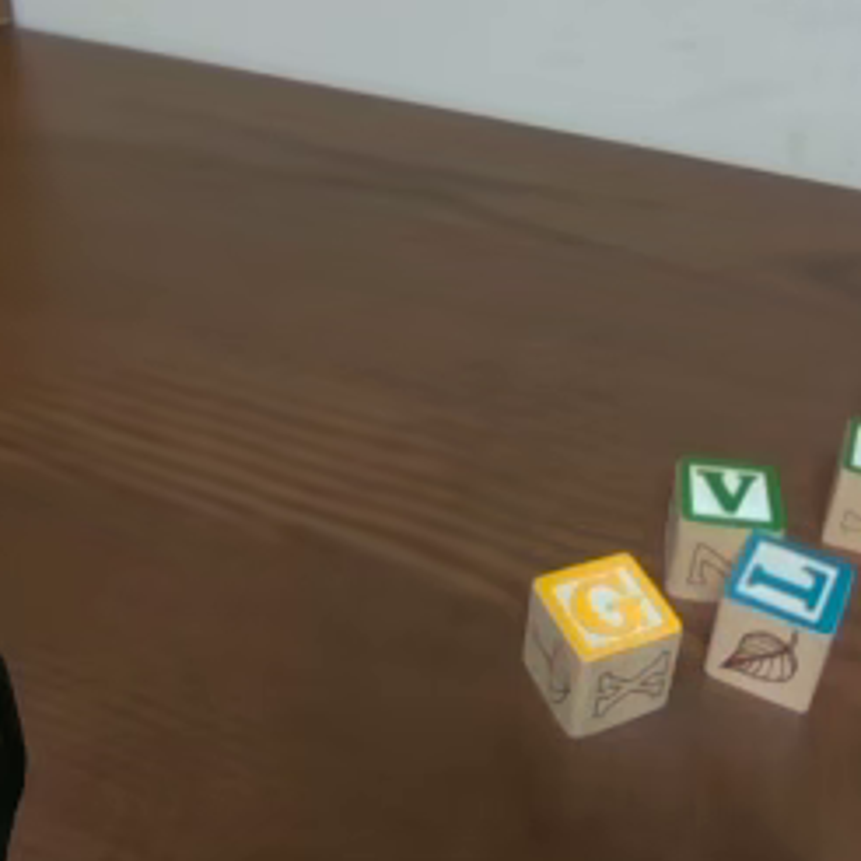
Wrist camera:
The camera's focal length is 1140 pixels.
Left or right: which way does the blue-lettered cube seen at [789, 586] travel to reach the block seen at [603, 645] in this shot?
Left
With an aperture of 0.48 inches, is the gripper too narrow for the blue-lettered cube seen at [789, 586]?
Yes
